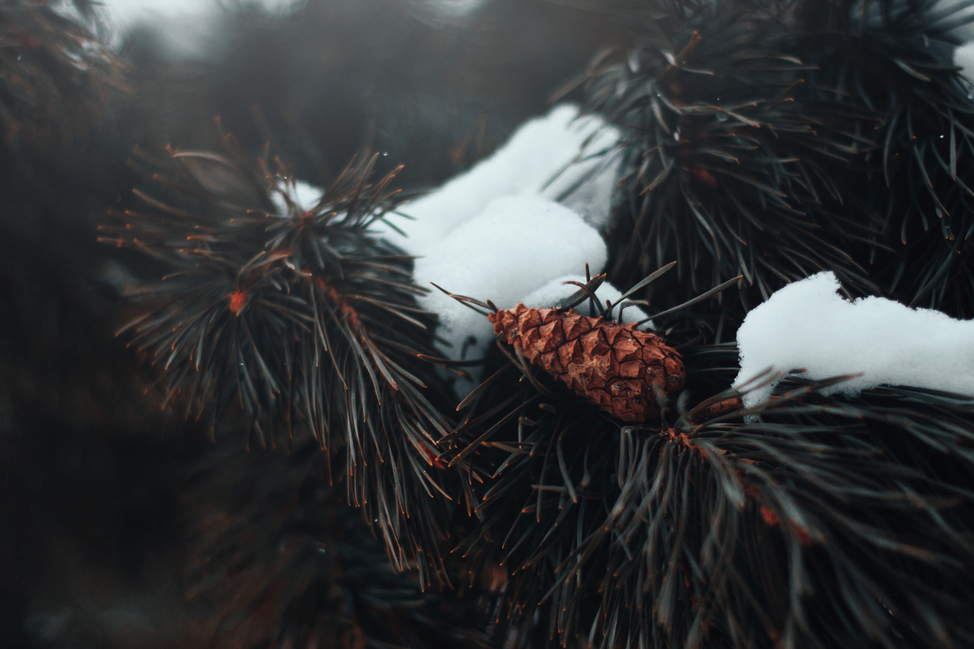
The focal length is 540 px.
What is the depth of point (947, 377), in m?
0.121
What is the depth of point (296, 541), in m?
0.189
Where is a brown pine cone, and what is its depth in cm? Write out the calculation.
Position in the image: (595, 358)
Edge pixels: (488, 315), (677, 389)
Apparent size = √((677 - 488)² + (389 - 315)²) = 203 px
Physical size ≈ 5.2 cm
Depth = focal length · physical size / apparent size = 540 · 5.2 / 203 = 13.8 cm
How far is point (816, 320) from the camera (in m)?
0.127
